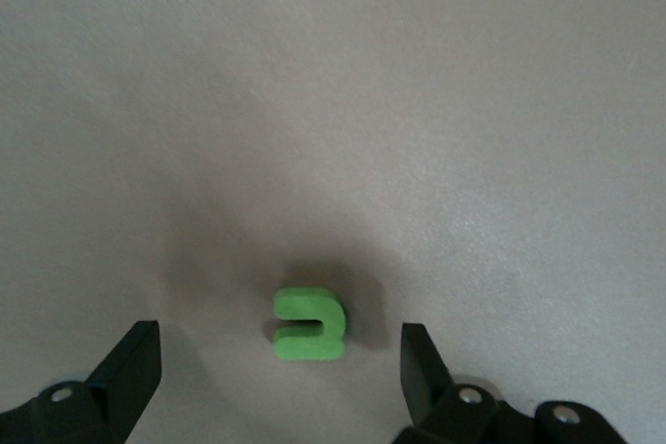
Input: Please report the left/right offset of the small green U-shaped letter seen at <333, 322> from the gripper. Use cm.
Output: 1.9cm right
